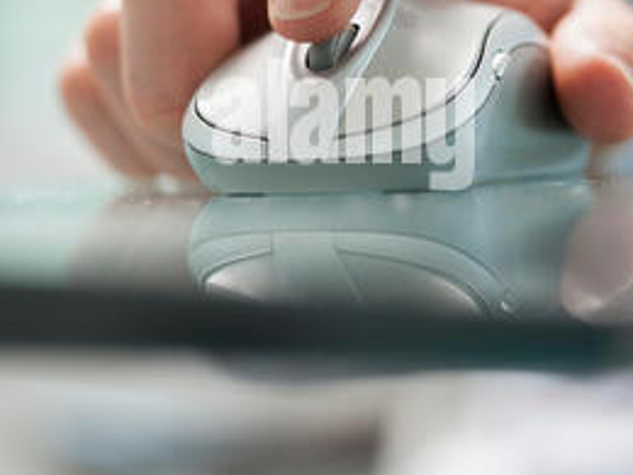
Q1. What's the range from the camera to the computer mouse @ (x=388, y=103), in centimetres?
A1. 31 centimetres

